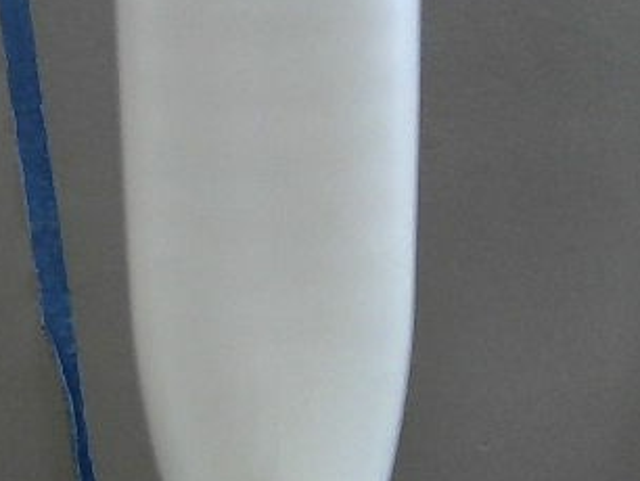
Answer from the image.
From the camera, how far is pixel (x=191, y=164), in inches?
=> Roughly 4.3 inches.
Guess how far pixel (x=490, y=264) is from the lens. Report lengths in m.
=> Close to 0.294 meters.
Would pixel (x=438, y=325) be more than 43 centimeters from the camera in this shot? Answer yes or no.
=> No.
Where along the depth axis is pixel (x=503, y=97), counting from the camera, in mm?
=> Depth: 290 millimeters.
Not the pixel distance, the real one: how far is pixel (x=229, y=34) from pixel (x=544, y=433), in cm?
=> It's about 22.0 centimeters.
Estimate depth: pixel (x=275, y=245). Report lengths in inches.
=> 4.3 inches, roughly.
